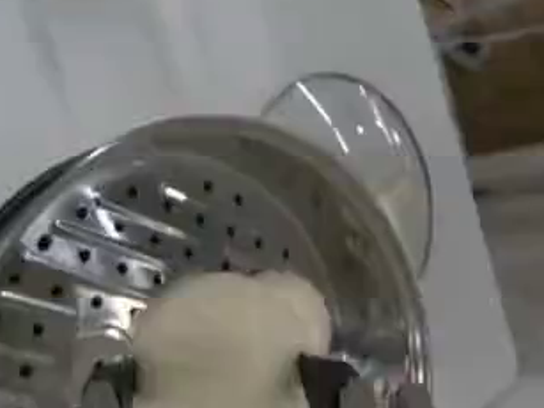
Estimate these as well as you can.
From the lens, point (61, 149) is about 46 centimeters away.
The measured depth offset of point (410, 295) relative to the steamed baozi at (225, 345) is 18 centimeters.
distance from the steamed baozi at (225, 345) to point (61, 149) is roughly 32 centimeters
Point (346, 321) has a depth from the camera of 42 centimeters.
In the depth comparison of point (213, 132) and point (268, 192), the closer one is point (213, 132).
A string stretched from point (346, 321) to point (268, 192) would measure 11 centimeters.
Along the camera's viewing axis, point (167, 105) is 53 centimeters out.
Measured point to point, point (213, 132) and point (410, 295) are 17 centimeters apart.
